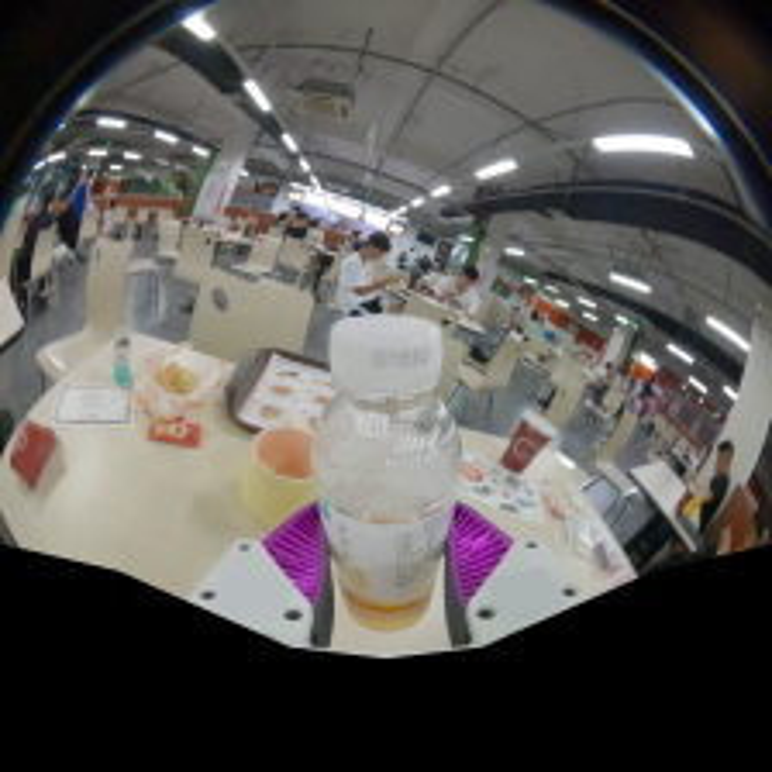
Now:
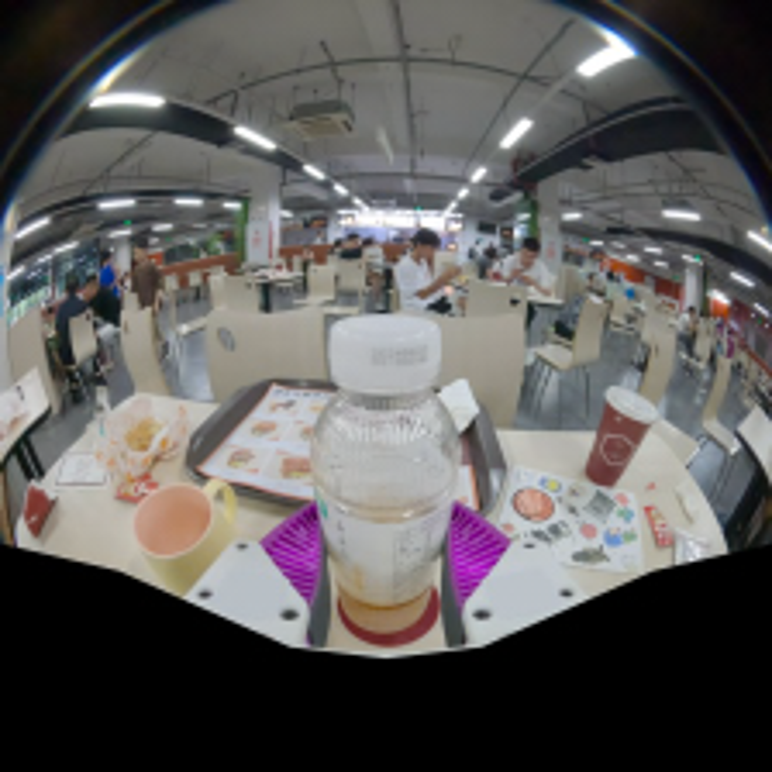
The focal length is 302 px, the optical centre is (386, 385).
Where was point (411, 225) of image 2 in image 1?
[355, 216]
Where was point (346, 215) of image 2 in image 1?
[297, 189]
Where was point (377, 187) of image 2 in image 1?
[338, 173]
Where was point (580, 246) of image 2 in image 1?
[512, 280]
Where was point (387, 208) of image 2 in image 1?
[338, 194]
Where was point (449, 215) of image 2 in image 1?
[395, 217]
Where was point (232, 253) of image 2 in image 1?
[183, 199]
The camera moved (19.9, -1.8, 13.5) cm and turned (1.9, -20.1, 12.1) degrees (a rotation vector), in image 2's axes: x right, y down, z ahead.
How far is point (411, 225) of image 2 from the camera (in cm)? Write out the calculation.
In image 1: (355, 216)
Lens distortion: too large to triangulate
Estimated depth ≈ 706.7 cm
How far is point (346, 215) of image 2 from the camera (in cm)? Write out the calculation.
In image 1: (297, 189)
Lens distortion: too large to triangulate
Estimated depth ≈ 712.1 cm
